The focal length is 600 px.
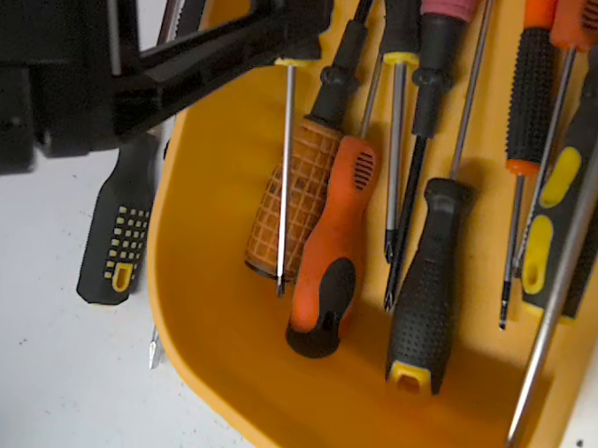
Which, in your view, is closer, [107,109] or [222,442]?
[107,109]

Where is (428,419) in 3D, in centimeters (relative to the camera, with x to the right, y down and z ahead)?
(4.6, 6.3, 20.4)

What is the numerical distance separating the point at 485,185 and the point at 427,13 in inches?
2.46

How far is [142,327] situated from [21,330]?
127 mm

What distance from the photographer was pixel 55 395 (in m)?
0.382

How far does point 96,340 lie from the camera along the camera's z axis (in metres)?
0.361

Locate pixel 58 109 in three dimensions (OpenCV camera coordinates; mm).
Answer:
(-45, -20, 116)

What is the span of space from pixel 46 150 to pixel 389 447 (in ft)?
0.443

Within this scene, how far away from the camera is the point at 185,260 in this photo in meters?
0.234

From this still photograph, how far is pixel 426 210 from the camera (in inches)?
8.92

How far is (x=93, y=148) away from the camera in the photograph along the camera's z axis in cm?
12.2

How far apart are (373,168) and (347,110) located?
0.031m

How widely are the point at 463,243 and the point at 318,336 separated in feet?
0.210

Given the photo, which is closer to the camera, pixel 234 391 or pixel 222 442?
pixel 234 391

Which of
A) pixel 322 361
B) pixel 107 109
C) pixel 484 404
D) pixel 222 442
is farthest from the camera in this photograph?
pixel 222 442

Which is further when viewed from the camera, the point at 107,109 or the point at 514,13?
the point at 514,13

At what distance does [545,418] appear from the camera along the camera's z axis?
0.137 meters

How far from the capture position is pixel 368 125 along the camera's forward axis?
9.48 inches

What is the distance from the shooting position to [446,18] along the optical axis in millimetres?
213

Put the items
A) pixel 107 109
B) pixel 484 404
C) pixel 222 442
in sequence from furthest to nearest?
pixel 222 442, pixel 484 404, pixel 107 109

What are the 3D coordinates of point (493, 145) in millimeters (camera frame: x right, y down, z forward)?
(72, -27, 213)

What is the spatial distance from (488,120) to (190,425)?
20.1cm

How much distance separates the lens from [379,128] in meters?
0.243
